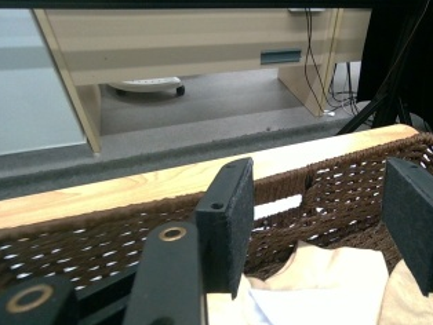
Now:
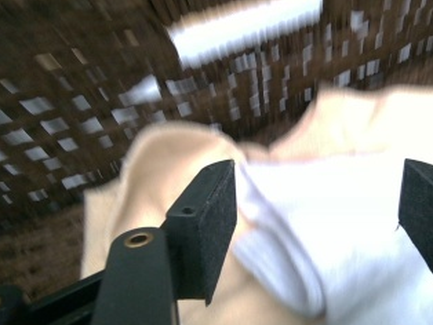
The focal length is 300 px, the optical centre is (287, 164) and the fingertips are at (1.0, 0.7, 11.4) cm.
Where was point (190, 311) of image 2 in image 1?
out of view
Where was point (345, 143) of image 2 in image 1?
[312, 280]
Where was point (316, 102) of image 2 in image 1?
[296, 250]
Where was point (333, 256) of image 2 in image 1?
out of view
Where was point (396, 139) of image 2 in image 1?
[343, 280]
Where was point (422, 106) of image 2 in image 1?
[359, 260]
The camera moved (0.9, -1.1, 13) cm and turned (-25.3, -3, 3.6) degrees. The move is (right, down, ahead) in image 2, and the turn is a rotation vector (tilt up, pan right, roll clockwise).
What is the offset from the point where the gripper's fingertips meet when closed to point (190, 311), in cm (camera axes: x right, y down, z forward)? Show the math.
Match in image 1: out of view, so can't triangulate
Depth ≈ 13.5 cm
Right of the camera = (x - centre x) · depth / focal length = (190 - 287) · 13.5 / 300 = -4.4 cm
Down from the camera = (y - centre y) · depth / focal length = (311 - 164) · 13.5 / 300 = 6.6 cm
Offset = (right, down, depth) - fingertips = (-4.4, 6.6, 13.5) - (1.0, 0.7, 11.4) = (-5.4, 5.9, 2.1) cm
Between the fingers? no
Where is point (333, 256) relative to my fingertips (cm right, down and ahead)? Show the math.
Match in image 1: out of view, so can't triangulate
Depth ≈ 11.6 cm
Right of the camera = (x - centre x) · depth / focal length = (333 - 287) · 11.6 / 300 = 1.8 cm
Down from the camera = (y - centre y) · depth / focal length = (256 - 164) · 11.6 / 300 = 3.6 cm
Offset = (right, down, depth) - fingertips = (1.8, 3.6, 11.6) - (1.0, 0.7, 11.4) = (0.8, 2.9, 0.2) cm
Between the fingers? no
